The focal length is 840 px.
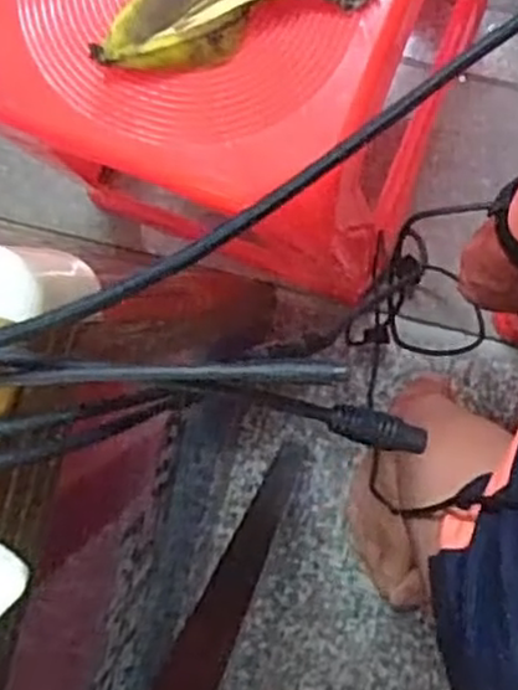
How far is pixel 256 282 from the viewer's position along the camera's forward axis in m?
0.968

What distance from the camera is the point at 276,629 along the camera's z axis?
1020 mm

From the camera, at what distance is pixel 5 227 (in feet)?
3.374

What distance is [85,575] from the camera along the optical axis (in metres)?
0.605

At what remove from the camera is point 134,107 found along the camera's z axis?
0.510m

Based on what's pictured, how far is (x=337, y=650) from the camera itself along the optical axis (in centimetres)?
101.5

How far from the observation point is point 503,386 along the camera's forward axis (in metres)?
0.962

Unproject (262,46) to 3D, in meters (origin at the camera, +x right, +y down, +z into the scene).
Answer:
(0.001, -0.185, 0.497)

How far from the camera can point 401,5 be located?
0.488 m

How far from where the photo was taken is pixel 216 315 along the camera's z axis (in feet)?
3.140
